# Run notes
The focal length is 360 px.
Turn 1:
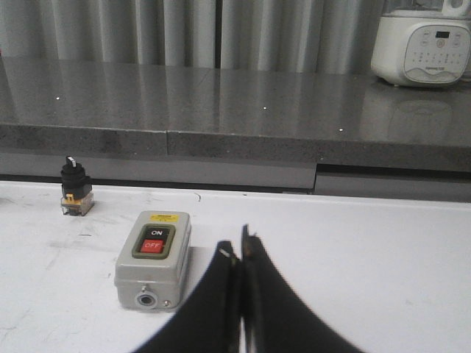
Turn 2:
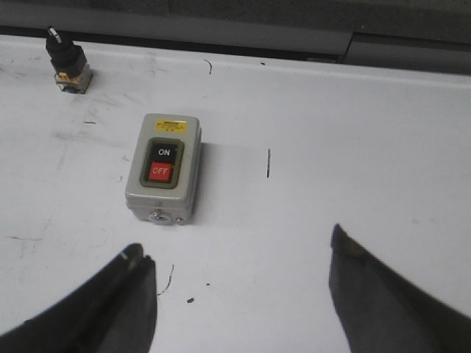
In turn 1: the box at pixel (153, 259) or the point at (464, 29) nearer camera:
The box at pixel (153, 259).
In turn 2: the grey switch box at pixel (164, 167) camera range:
323 mm.
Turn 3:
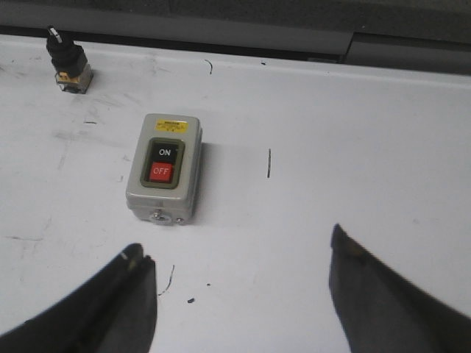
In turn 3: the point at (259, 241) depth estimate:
346 mm.
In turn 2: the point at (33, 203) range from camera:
357 mm.
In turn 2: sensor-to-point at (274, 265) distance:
334 mm.
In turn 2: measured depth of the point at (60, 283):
318 mm.
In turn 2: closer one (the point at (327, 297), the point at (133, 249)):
The point at (133, 249).
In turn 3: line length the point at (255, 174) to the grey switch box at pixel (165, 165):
104 mm.
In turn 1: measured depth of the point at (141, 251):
331 mm.
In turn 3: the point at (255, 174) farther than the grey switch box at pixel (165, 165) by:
61 mm.
